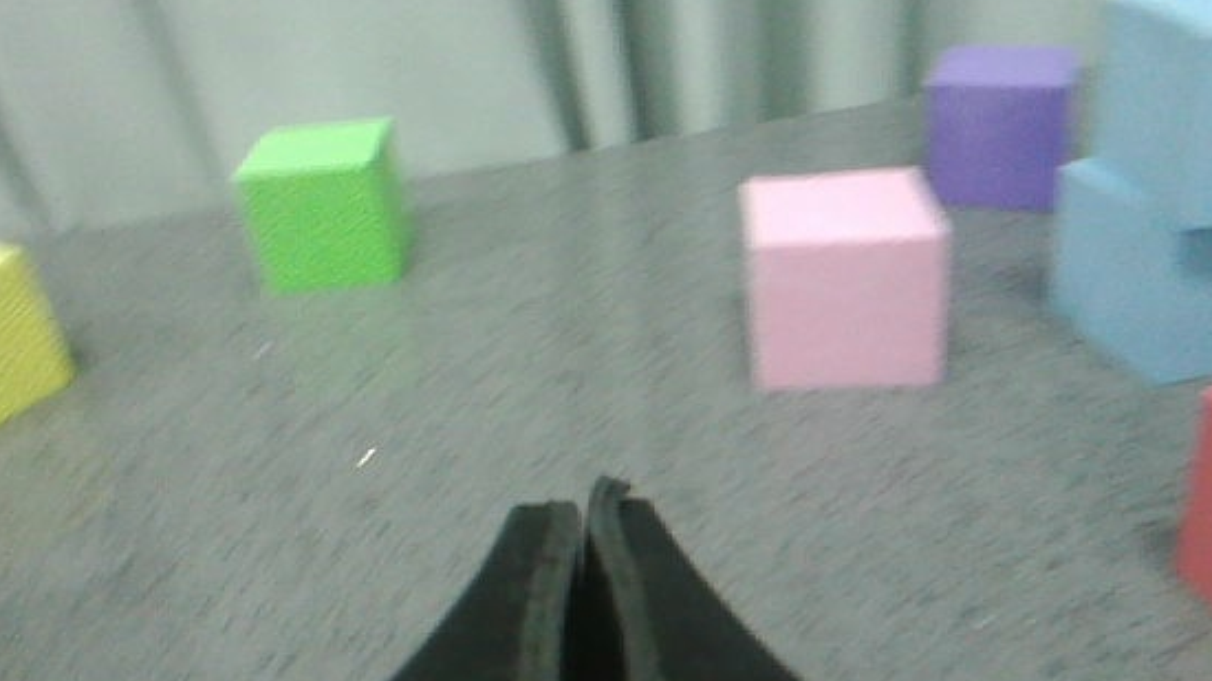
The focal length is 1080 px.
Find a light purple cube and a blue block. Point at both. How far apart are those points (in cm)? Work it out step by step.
Light purple cube: at (997, 100), depth ~ 48.1 cm
Blue block: at (1191, 67), depth ~ 31.4 cm
Gap across the image ~ 2.6 cm
Depth gap = 48.1 - 31.4 = 16.7 cm
Straight-line distance = sqrt(gap across the image**2 + depth gap**2) = sqrt(2.6**2 + 16.7**2) = 16.9 cm
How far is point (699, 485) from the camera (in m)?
0.344
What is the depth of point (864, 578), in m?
0.300
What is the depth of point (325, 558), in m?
0.332
